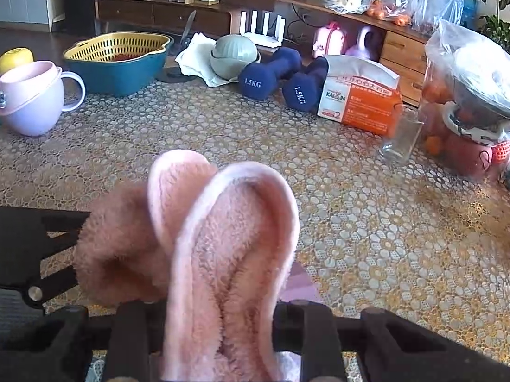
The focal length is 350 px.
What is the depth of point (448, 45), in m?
0.378
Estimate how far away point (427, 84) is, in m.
0.471
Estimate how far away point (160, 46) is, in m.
0.587
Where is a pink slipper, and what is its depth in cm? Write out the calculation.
Pixel: (237, 240)
Edge pixels: (171, 267), (286, 279)
Size in pixels = √((286 - 171)² + (279 - 267)²) = 116 px
Real size ≈ 3.5 cm
Distance = focal length × real size / size in pixels = 350 × 3.5 / 116 = 10.6 cm
